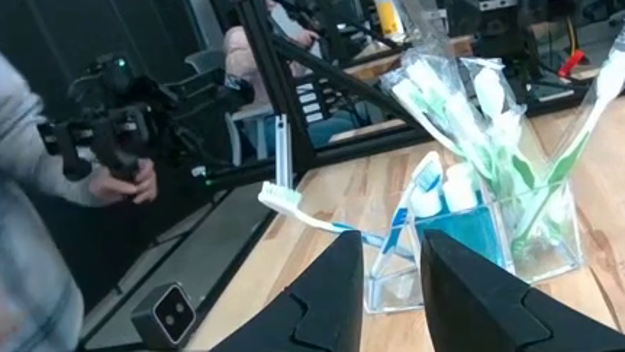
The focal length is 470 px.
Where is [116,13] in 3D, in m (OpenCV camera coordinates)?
(-1.337, -1.116, 3.390)

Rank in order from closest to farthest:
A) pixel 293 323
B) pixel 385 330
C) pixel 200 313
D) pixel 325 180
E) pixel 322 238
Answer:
pixel 293 323 < pixel 385 330 < pixel 200 313 < pixel 322 238 < pixel 325 180

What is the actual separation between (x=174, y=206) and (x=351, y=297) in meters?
3.634

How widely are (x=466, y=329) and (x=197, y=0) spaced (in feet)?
13.028

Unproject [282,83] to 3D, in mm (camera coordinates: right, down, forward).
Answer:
(-48, -152, 787)

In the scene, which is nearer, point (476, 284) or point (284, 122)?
point (476, 284)

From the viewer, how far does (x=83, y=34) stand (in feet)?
10.047

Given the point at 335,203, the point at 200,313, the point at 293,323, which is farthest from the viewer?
the point at 335,203

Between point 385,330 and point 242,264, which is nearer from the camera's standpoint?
point 385,330

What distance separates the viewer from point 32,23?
9.004 ft

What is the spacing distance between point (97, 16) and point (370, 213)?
3198 mm

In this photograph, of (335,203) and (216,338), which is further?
(335,203)

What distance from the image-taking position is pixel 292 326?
6.4cm

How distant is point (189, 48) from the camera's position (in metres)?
3.726

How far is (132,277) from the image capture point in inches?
114.77

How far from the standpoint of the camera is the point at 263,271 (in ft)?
1.785

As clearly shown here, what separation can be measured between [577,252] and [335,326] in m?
0.375

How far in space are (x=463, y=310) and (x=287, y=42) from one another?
737 millimetres

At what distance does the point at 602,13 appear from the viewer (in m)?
4.019

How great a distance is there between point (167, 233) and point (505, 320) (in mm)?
3536

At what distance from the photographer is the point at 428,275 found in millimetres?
97

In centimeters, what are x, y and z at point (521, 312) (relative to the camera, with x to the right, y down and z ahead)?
(3.0, 2.0, 6.6)

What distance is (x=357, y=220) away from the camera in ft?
1.908
